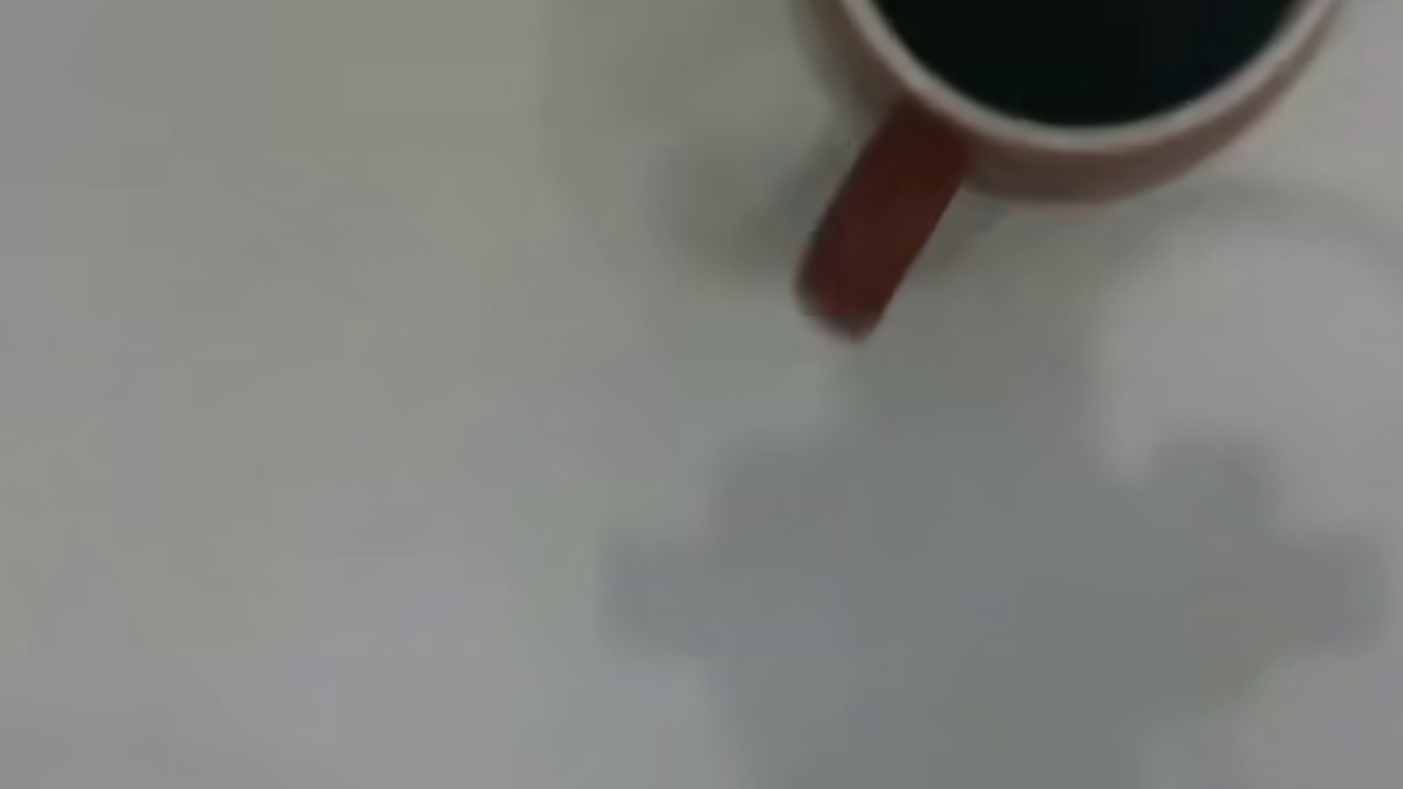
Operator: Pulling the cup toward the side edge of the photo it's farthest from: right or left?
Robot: left
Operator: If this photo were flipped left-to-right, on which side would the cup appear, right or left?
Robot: left
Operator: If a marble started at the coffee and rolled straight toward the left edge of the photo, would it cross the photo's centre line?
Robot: yes
